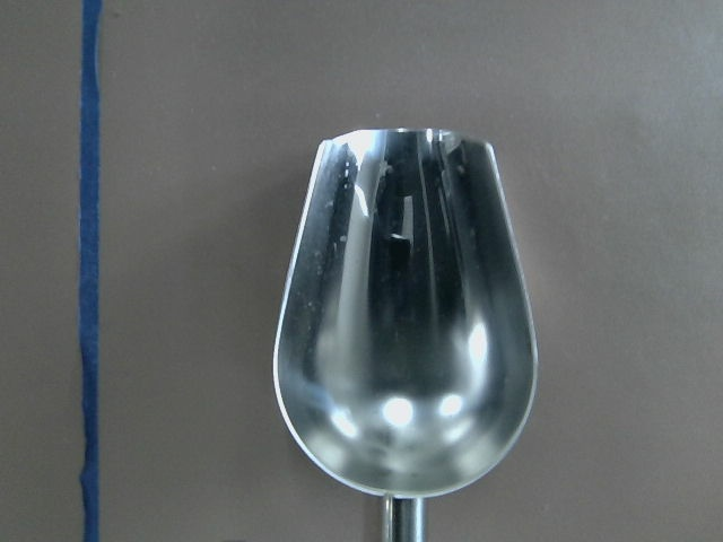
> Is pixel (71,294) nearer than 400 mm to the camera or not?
yes
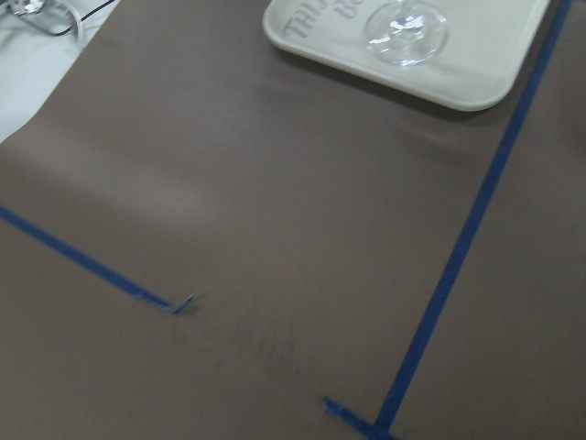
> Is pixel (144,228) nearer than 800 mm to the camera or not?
yes
